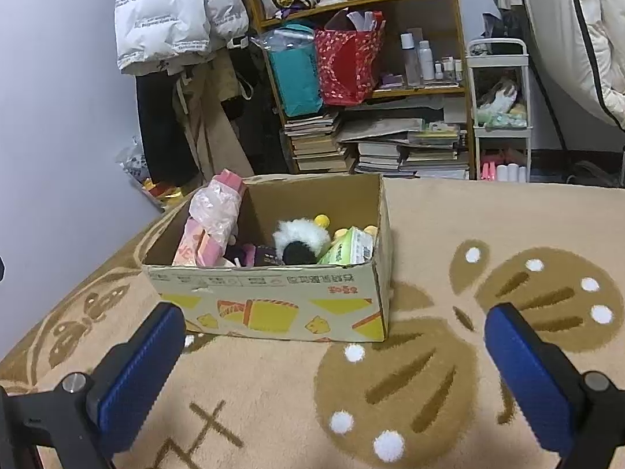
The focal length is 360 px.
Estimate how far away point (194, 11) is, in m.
0.899
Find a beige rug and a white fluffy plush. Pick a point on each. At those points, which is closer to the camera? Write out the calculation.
Beige rug: pixel (261, 441), depth ≈ 25.8 cm
White fluffy plush: pixel (303, 229), depth ≈ 35.9 cm
Depths: 25.8 < 35.9
Closer to the camera: beige rug
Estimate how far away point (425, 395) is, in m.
0.272
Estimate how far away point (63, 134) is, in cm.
103.1
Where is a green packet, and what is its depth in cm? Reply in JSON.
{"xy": [354, 248], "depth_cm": 30.6}
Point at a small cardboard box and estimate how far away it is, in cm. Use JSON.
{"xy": [303, 303], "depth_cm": 31.4}
